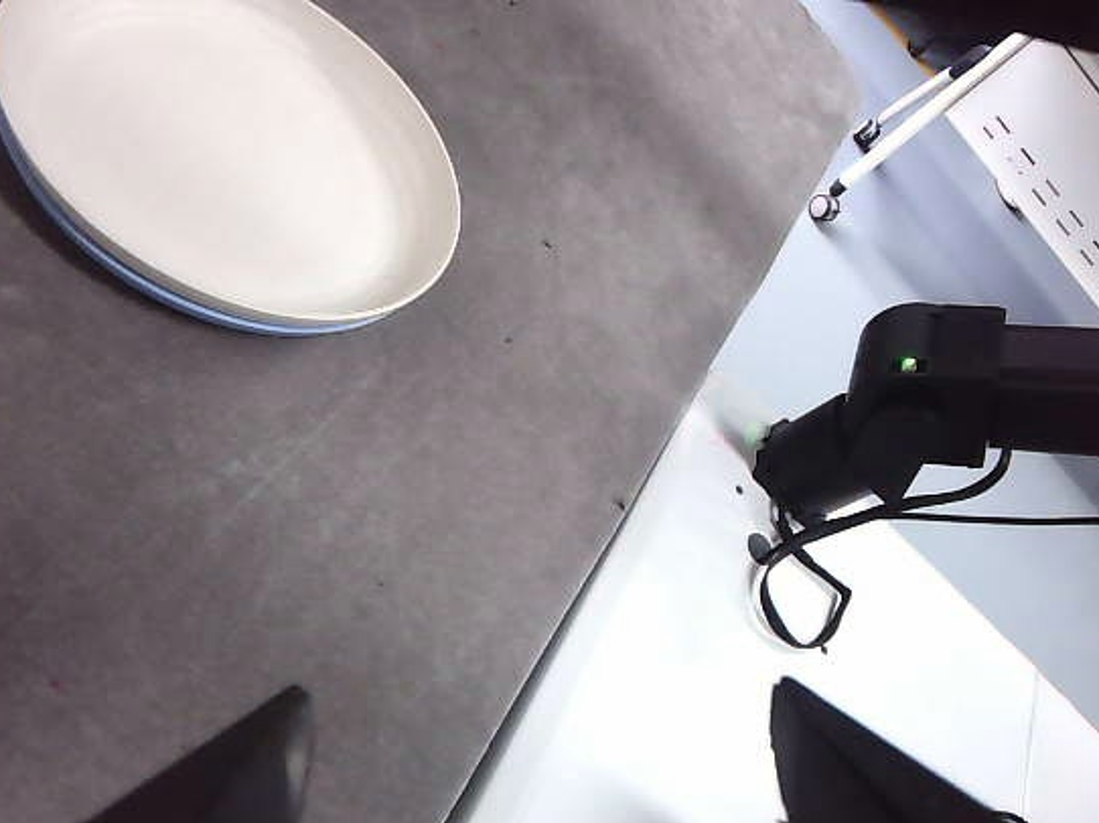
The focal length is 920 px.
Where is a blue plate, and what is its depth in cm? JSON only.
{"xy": [82, 240], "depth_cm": 35.5}
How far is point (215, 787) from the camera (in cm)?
9.3
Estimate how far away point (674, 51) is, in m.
0.701
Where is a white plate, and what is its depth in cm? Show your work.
Location: (213, 155)
Edge pixels: (15, 168), (453, 168)
Size in pixels = 453 − 15 = 438 px
True size ≈ 20.6 cm
Depth = focal length × true size ÷ size in pixels = 920 × 20.6 ÷ 438 = 43.3 cm
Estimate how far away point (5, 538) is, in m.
0.314
